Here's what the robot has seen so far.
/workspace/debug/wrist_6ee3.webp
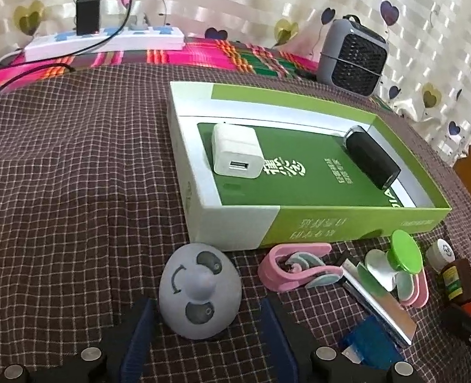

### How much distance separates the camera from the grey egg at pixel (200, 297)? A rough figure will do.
about 108 millimetres

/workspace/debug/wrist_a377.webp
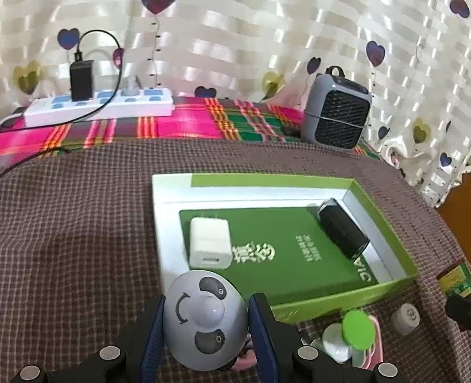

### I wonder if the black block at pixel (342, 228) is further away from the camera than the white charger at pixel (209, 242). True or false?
true

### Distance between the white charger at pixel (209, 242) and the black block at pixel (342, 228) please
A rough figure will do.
about 138 millimetres

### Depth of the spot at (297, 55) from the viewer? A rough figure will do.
about 499 millimetres

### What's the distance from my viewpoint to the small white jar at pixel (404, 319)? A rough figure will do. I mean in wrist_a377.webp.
about 191 millimetres

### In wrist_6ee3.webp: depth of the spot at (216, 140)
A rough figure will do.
about 185 millimetres

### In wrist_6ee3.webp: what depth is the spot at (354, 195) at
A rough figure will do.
about 214 millimetres

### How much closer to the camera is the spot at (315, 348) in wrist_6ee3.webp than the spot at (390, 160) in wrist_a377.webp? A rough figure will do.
665 millimetres

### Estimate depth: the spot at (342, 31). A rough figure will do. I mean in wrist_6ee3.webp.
about 343 millimetres

